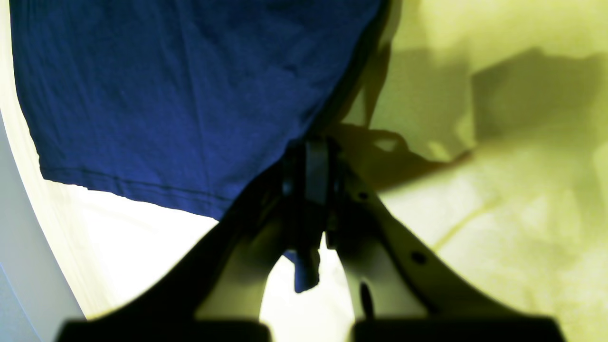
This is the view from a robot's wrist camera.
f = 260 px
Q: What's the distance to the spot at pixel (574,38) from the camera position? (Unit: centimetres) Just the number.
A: 9
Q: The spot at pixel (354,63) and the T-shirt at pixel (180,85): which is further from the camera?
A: T-shirt at pixel (180,85)
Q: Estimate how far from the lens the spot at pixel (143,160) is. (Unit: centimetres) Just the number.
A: 25
